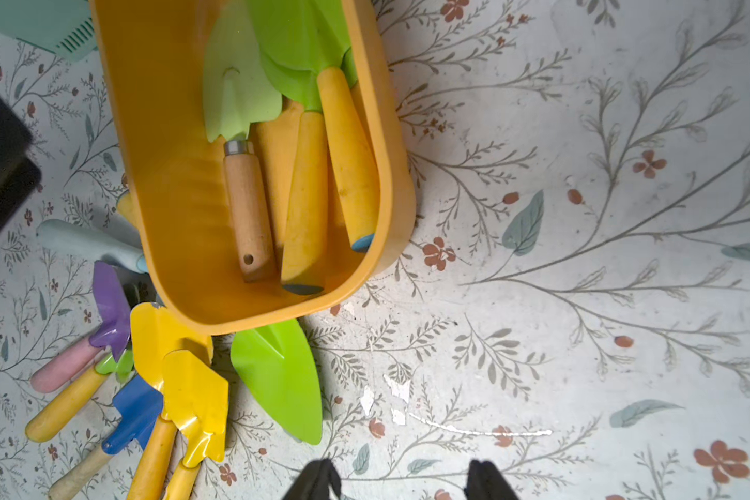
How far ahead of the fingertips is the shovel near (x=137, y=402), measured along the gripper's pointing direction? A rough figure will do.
roughly 0.18m
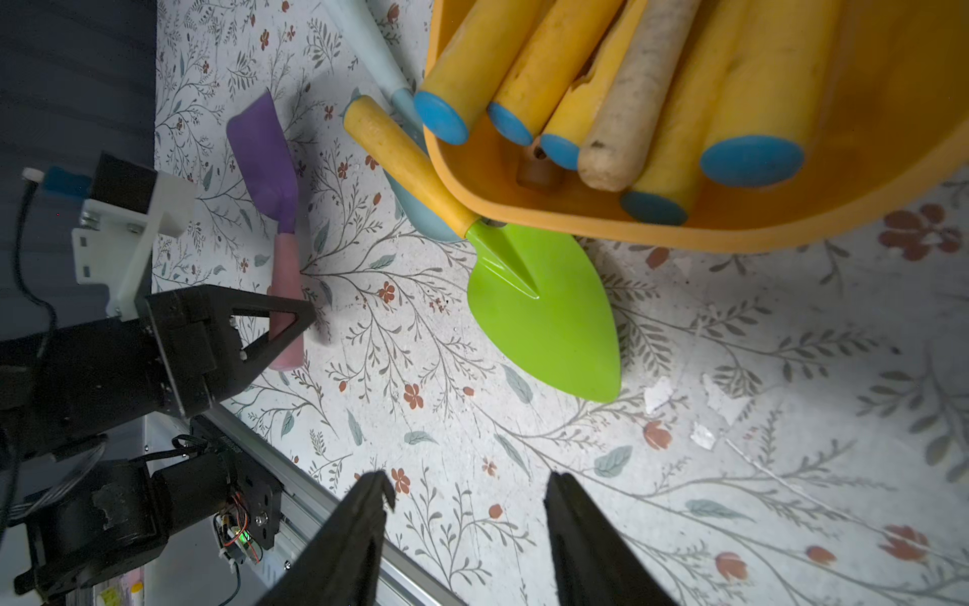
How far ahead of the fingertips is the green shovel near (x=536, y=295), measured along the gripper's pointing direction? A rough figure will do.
roughly 0.11m
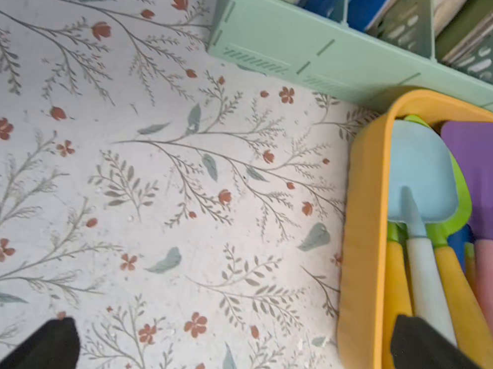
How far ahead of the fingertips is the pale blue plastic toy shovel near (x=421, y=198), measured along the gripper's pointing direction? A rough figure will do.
roughly 0.18m
